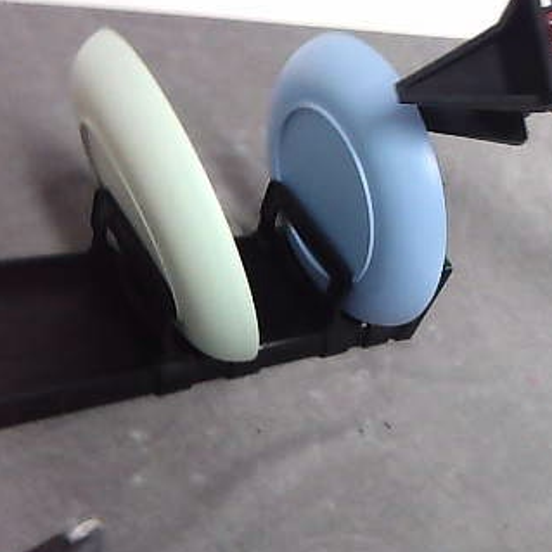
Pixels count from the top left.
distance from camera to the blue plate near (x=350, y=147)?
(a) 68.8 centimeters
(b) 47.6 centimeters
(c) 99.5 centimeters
b
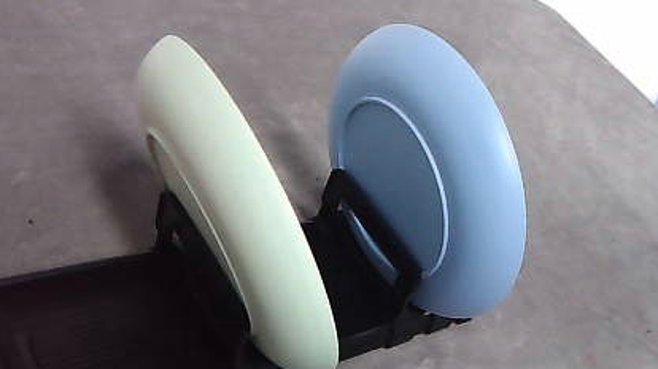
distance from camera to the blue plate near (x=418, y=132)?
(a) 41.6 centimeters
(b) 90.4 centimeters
a
